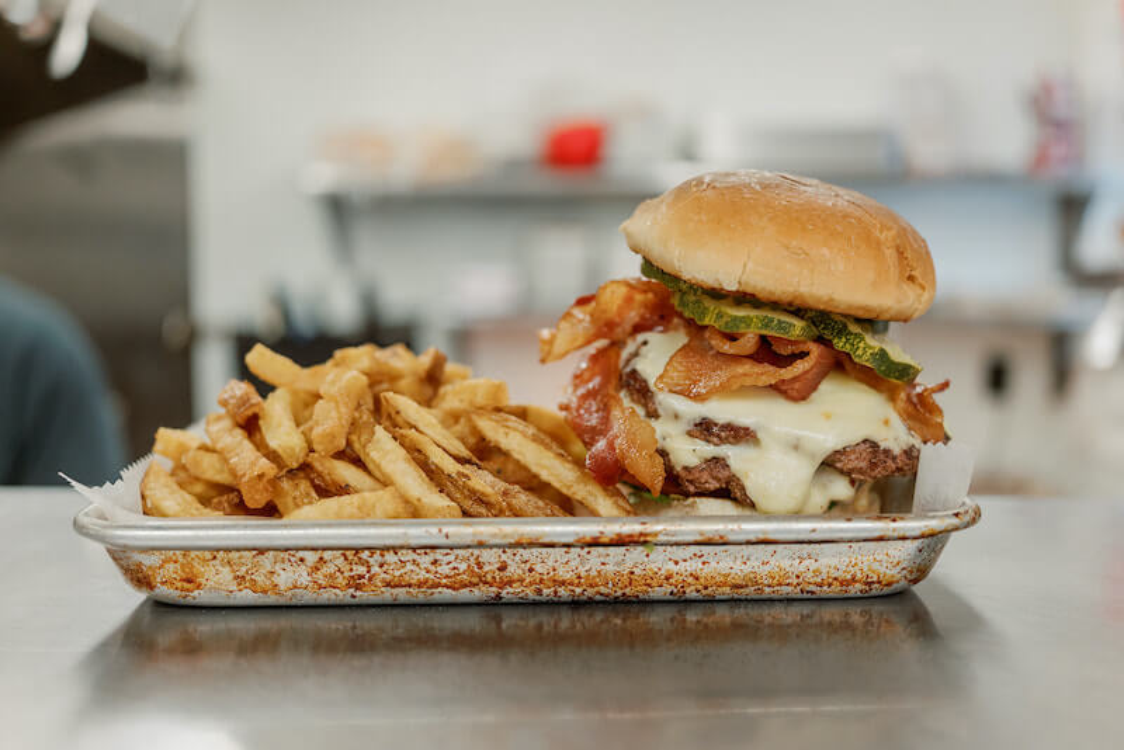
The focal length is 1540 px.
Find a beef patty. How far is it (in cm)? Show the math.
Position in the image: (728, 433)
Endpoints: (621, 388), (916, 472)
Apparent span = √((916 - 621)² + (472 - 388)²) = 307 px
Physical span ≈ 11.4 cm
Depth = focal length · physical span / apparent span = 1540 · 11.4 / 307 = 57.2 cm
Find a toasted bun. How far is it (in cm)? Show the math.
Position in the image: (787, 243)
Endpoints: (632, 215), (933, 274)
Apparent span = √((933 - 632)² + (274 - 215)²) = 307 px
Physical span ≈ 11.3 cm
Depth = focal length · physical span / apparent span = 1540 · 11.3 / 307 = 56.7 cm
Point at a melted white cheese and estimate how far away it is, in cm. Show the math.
Position in the image: (776, 430)
Endpoints: (627, 396), (919, 444)
Apparent span = √((919 - 627)² + (444 - 396)²) = 296 px
Physical span ≈ 11.0 cm
Depth = focal length · physical span / apparent span = 1540 · 11.0 / 296 = 57.2 cm
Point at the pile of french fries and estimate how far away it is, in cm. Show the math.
Position in the image: (373, 445)
Endpoints: (153, 445), (583, 450)
Apparent span = √((583 - 153)² + (450 - 445)²) = 430 px
Physical span ≈ 15.5 cm
Depth = focal length · physical span / apparent span = 1540 · 15.5 / 430 = 55.5 cm
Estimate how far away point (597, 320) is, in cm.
63.4
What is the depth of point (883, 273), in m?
0.571
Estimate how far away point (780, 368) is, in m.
0.573
